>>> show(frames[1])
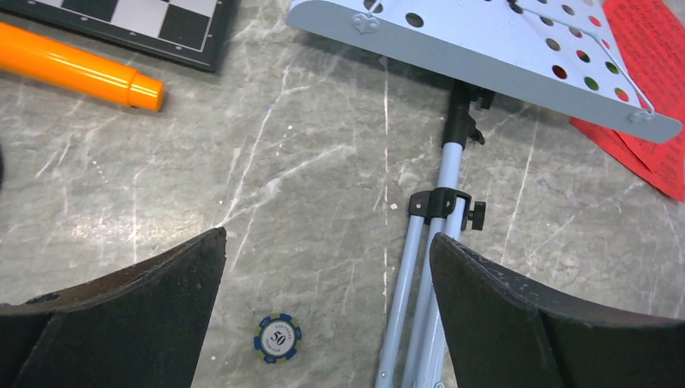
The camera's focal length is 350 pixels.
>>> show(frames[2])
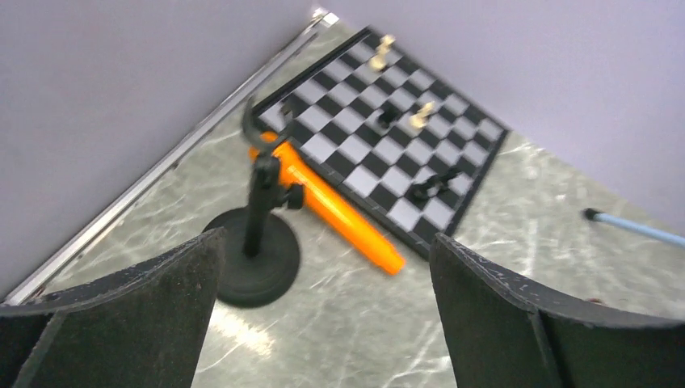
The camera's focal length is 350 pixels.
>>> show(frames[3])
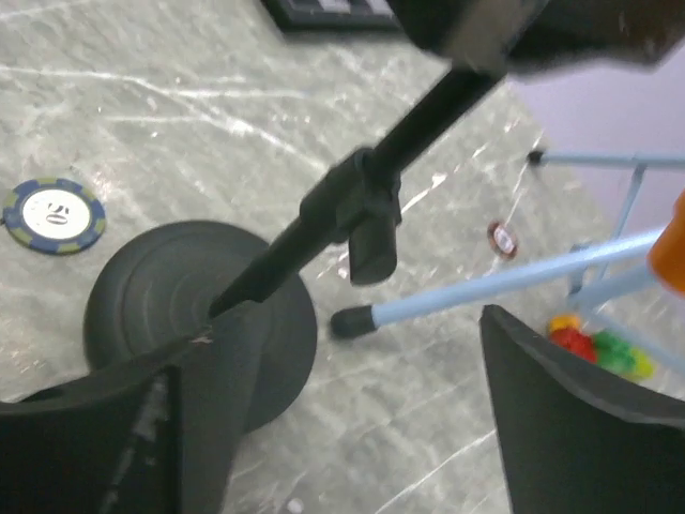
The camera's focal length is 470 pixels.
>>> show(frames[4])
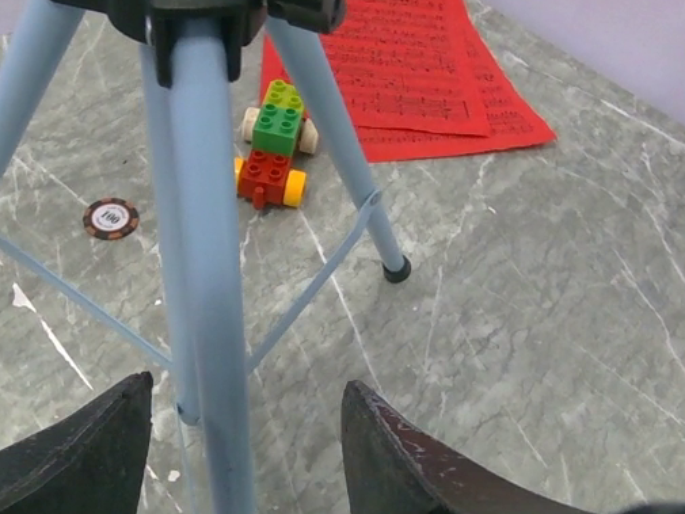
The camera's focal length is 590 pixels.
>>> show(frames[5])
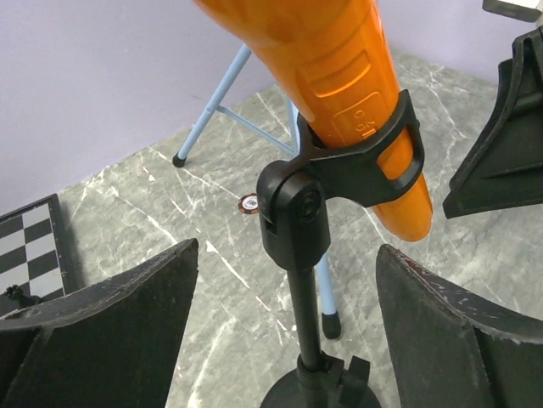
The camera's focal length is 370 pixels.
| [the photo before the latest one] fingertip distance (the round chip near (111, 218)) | 32.1 centimeters |
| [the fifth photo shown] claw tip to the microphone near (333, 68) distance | 7.6 centimeters |
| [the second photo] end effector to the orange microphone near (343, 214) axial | 16.7 centimeters |
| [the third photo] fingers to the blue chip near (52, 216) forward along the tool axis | 7.2 centimeters |
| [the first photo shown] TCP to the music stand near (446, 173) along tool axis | 15.5 centimeters |
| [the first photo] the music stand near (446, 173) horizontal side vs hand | right |
